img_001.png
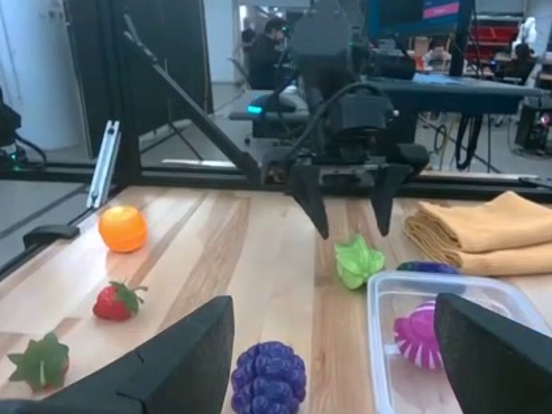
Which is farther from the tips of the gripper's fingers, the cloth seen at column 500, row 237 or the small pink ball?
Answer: The cloth
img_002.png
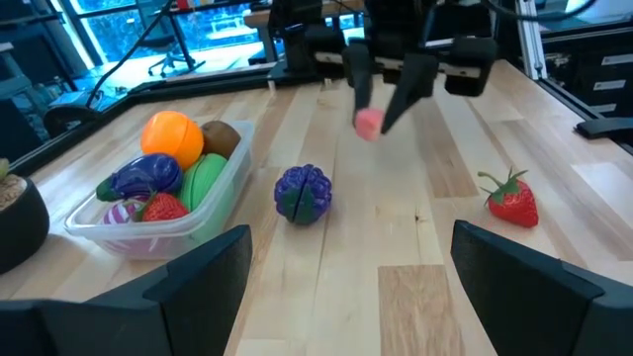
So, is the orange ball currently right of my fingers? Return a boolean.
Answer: False
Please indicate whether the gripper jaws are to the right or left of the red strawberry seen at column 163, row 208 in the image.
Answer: Right
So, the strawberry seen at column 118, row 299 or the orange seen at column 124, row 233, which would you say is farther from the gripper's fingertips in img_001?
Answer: The orange
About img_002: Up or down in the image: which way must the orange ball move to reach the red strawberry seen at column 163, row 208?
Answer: Down
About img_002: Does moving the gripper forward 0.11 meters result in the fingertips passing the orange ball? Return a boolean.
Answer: False
